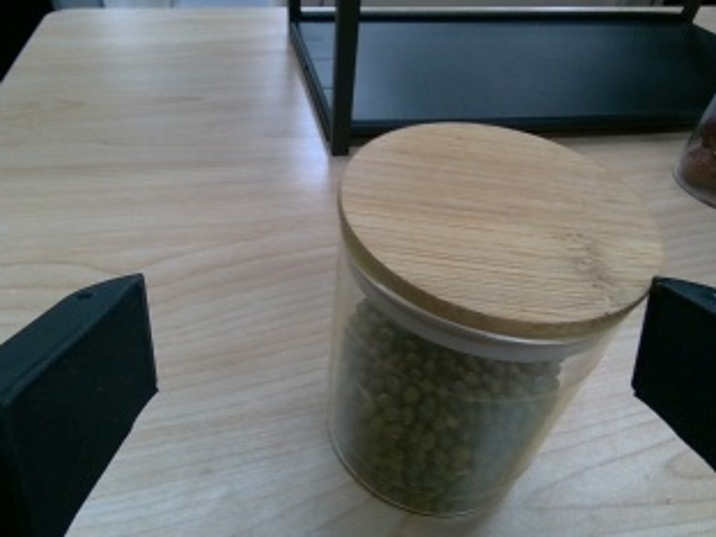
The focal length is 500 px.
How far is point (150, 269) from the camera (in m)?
0.207
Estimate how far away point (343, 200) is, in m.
0.104
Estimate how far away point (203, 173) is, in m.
0.260
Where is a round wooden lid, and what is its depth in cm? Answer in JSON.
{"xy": [499, 232], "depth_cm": 10.1}
